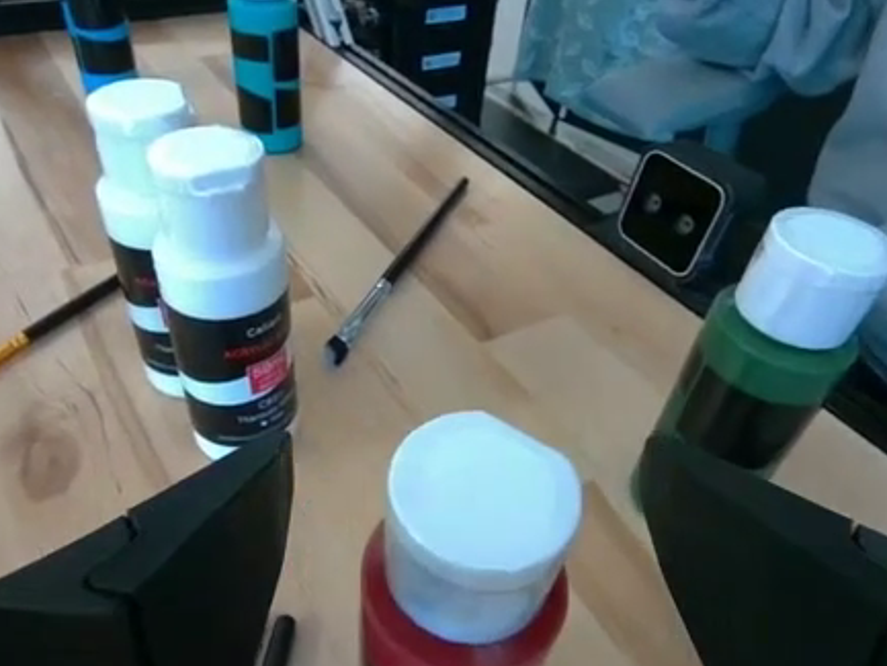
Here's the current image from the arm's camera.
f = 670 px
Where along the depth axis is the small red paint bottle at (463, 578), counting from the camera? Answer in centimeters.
Its depth is about 8.3 cm.

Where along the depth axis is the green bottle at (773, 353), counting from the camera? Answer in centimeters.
Its depth is about 15.1 cm.

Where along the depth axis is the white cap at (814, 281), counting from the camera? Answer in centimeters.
Its depth is about 13.9 cm.

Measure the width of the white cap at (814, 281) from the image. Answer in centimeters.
About 2.6 cm.

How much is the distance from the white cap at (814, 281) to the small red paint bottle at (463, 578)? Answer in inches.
4.2 in

